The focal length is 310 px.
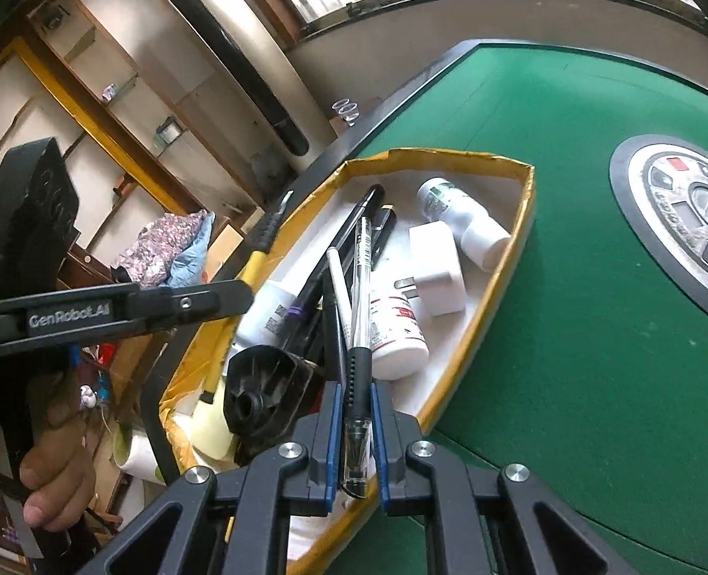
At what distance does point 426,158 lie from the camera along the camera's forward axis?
0.712ft

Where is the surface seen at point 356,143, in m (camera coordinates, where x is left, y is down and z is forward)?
(-0.003, -0.181, 0.352)

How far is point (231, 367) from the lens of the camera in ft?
0.597

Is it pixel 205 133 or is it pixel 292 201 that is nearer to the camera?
pixel 292 201

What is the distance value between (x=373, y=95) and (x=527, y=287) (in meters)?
1.634

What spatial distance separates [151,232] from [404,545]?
66.55 inches

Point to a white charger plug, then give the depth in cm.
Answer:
(436, 269), 15.6 cm

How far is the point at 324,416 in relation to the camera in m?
0.094

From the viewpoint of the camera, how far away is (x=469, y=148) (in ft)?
0.870

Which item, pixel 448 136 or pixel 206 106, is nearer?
pixel 448 136

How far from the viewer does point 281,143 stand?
1.649 meters

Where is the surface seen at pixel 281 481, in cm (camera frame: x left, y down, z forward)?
(1.9, 4.9, 6.4)

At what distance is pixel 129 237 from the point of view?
140.2 centimetres

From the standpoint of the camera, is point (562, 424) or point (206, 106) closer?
point (562, 424)

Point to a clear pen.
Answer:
(360, 284)

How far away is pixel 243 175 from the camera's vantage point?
1.772 m

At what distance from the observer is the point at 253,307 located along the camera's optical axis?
0.716ft

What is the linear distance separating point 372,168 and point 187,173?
66.58 inches

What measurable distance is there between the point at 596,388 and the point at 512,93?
36.0 centimetres
